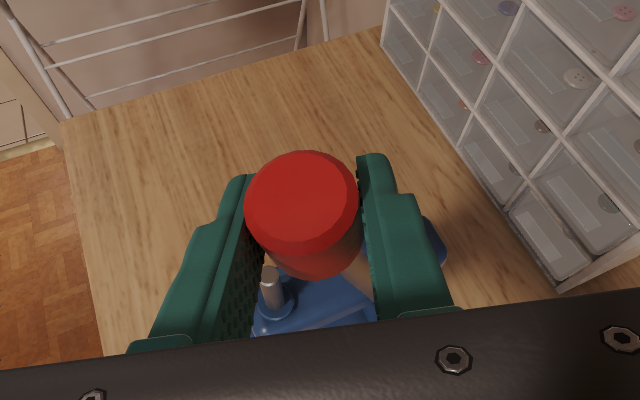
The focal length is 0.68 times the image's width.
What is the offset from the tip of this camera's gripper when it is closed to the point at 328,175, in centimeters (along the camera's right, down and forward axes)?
(0.5, -0.3, -3.4)

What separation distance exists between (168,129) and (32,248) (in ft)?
3.384

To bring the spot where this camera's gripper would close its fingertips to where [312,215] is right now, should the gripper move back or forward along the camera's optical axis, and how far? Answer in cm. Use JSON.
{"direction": "back", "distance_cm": 3.8}

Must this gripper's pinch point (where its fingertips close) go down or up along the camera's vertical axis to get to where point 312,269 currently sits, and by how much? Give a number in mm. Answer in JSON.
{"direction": "down", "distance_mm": 23}

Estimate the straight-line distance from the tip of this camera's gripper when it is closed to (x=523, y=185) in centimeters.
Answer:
36.5

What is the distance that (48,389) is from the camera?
0.216 ft

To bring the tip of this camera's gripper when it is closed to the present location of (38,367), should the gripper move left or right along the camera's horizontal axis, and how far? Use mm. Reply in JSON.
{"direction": "left", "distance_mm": 42}

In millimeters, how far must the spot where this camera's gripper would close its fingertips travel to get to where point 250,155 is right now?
398

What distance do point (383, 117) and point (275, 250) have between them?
48.0 cm

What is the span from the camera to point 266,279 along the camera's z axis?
23.9 centimetres

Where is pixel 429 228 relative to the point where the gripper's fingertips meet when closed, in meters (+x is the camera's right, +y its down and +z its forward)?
(0.078, 0.023, 0.152)

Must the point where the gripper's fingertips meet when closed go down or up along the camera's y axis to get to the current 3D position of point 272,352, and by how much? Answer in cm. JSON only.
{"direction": "down", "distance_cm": 2.6}

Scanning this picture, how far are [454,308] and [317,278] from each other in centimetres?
5.9

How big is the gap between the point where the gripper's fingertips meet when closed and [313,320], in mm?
157

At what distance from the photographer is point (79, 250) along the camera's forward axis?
1.312 metres

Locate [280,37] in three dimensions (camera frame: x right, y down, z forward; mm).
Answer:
(-132, -543, 1478)

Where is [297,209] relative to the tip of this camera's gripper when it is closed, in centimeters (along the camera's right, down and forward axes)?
(-0.3, 0.6, -3.7)

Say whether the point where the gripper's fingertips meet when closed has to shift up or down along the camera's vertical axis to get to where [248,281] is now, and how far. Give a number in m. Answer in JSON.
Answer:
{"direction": "down", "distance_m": 0.026}

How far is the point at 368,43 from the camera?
0.637 meters

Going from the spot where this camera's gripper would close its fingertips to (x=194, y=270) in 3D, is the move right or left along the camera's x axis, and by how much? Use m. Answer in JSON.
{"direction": "left", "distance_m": 0.027}
